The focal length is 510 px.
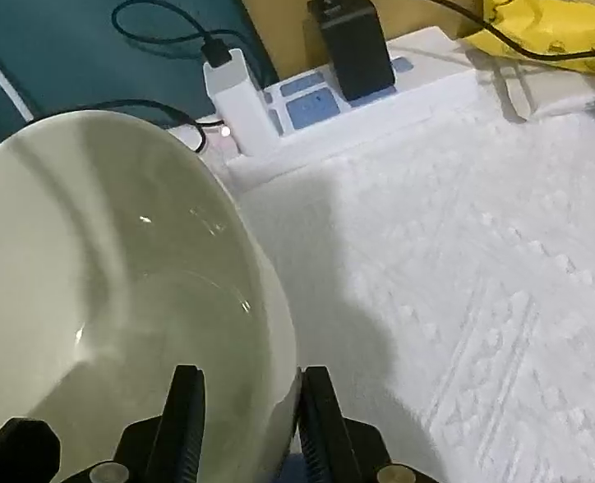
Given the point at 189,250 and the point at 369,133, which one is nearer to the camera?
the point at 189,250

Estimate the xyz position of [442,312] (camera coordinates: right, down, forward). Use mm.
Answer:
(77, 37, 260)

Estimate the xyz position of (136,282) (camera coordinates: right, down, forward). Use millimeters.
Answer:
(-52, 13, 157)

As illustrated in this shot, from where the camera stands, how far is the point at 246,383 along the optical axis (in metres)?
0.136

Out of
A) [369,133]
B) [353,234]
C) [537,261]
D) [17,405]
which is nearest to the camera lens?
[17,405]

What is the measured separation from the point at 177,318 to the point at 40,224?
51mm

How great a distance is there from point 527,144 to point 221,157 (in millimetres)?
223

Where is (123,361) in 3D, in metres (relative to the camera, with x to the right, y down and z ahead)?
(-0.056, 0.039, 0.155)

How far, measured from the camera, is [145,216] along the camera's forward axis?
5.57 inches

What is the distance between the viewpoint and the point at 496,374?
23.1 cm

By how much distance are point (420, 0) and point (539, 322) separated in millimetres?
242

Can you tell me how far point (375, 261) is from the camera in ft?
0.953

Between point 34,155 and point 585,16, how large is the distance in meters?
0.320

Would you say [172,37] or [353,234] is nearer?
[353,234]

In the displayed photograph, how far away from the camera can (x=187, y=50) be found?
37.3 cm

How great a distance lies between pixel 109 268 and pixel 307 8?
0.763 ft

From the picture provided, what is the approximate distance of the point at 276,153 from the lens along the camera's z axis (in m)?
0.340

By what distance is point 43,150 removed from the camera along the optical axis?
12.4cm

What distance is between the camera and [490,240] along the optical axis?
27.4cm

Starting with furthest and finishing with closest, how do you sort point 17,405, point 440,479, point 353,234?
point 353,234 > point 440,479 > point 17,405

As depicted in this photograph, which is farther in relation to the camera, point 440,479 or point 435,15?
point 435,15

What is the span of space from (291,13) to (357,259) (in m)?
0.183

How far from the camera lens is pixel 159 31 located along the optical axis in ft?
1.158
